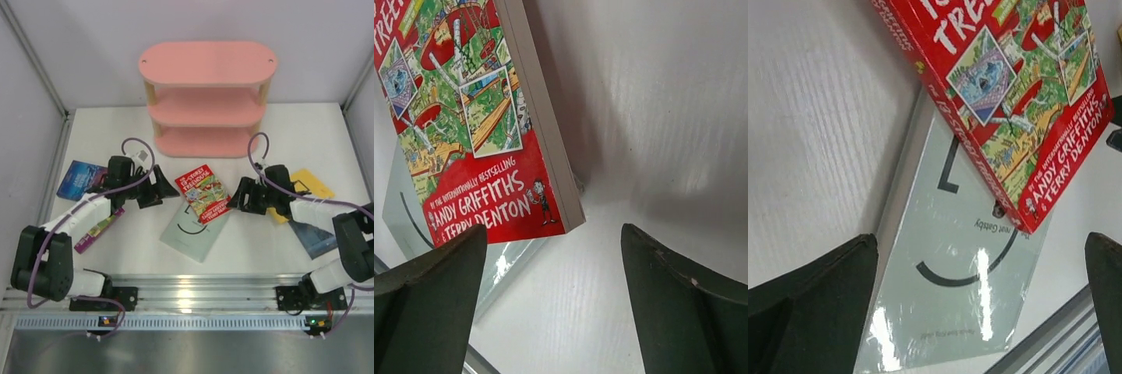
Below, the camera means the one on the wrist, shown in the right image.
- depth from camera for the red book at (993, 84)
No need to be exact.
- about 217 mm
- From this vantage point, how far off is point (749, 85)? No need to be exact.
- about 176 mm
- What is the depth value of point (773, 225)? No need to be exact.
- about 196 mm
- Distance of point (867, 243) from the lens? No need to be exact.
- about 141 mm
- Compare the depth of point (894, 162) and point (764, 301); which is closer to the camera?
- point (764, 301)
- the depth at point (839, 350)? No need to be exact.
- about 114 mm
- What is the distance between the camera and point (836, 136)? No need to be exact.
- about 204 mm
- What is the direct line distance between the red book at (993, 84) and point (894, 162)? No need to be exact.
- about 72 mm
